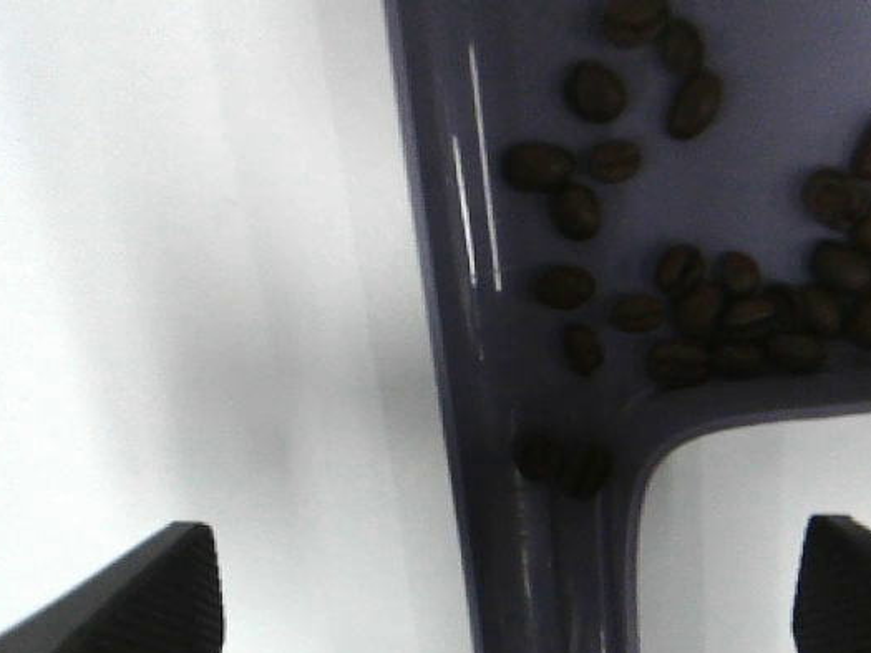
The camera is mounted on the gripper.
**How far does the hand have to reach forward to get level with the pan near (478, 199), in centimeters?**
3.9

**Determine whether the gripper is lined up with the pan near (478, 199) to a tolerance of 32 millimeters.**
no

